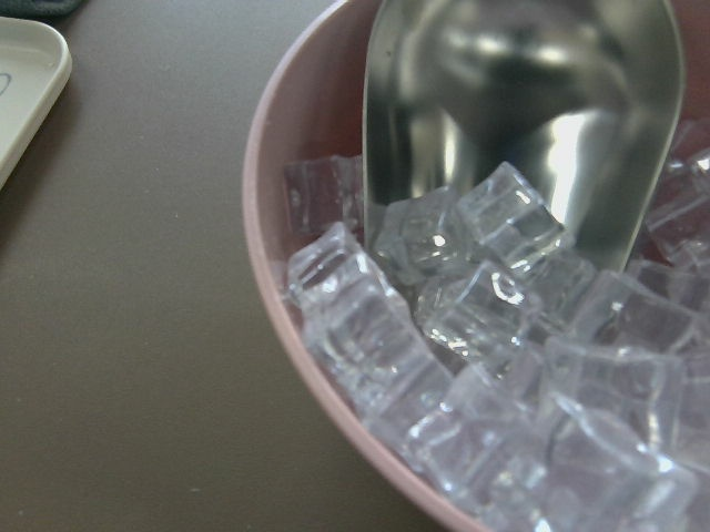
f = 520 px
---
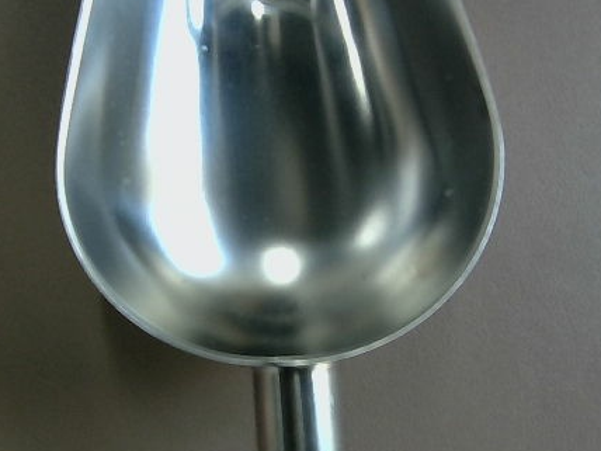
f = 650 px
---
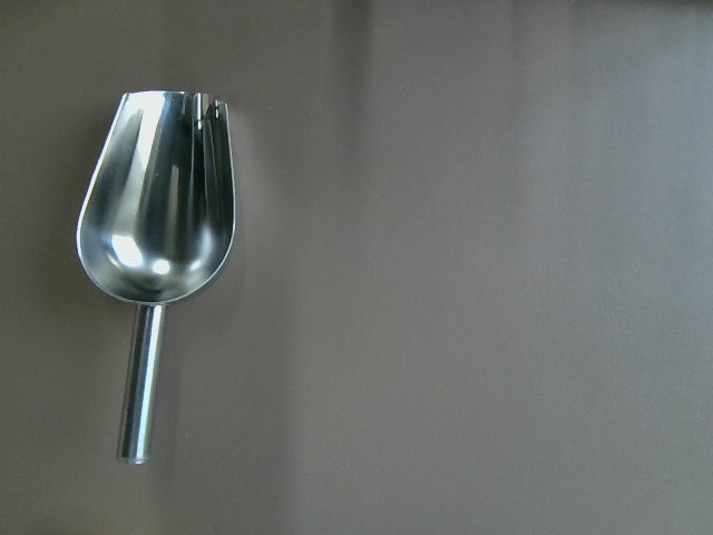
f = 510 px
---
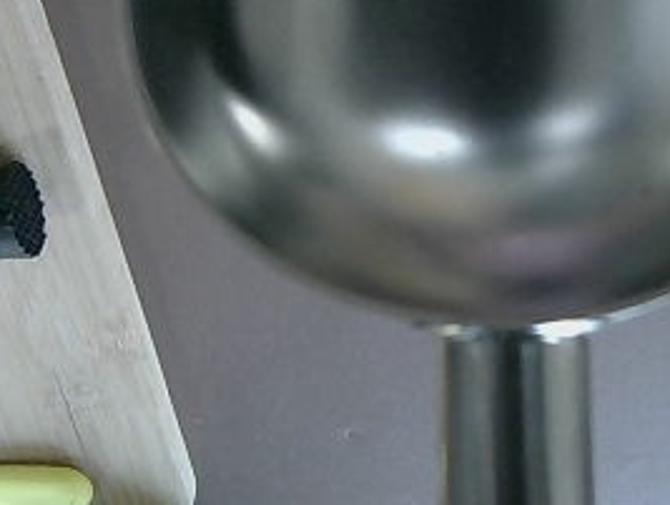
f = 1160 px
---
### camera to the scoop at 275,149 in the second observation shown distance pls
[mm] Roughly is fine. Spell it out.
one hundred fifty-eight millimetres

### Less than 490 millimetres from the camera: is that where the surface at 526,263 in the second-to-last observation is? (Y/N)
Y

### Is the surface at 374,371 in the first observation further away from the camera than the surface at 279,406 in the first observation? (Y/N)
N

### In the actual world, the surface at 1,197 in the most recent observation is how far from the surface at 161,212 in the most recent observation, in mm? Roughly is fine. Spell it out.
sixty-five millimetres

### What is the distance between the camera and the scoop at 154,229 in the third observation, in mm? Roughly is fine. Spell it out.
three hundred thirty-three millimetres

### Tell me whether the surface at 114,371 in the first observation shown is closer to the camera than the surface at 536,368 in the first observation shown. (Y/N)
N

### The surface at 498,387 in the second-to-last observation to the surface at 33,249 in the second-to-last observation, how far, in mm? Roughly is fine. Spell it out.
three hundred thirty-six millimetres

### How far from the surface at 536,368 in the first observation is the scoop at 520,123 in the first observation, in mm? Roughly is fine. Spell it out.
seventy-nine millimetres

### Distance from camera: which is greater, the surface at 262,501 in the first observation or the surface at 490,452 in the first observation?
the surface at 262,501 in the first observation

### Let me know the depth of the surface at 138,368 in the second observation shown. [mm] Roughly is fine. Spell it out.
one hundred seventy-eight millimetres

